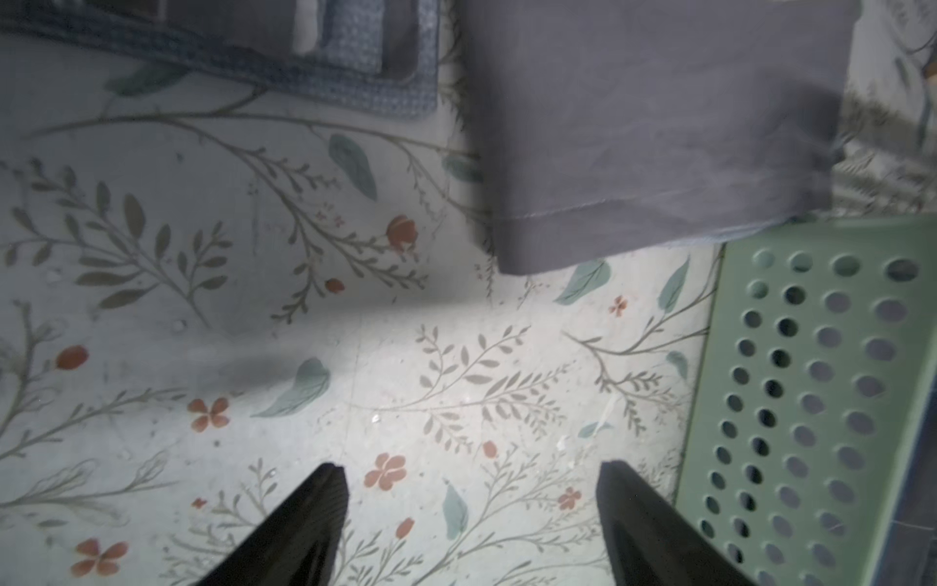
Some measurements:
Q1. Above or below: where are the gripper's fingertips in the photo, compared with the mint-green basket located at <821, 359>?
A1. Below

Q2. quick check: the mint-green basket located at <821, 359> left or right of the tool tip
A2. Right

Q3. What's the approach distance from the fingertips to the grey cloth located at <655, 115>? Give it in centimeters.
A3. Roughly 7.9 cm

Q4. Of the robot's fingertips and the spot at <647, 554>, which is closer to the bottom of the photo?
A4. The spot at <647, 554>

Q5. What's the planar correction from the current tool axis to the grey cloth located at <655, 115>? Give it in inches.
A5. Right by 2.9 in and up by 3.5 in

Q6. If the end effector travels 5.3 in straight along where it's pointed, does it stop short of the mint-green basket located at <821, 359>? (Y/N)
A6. N

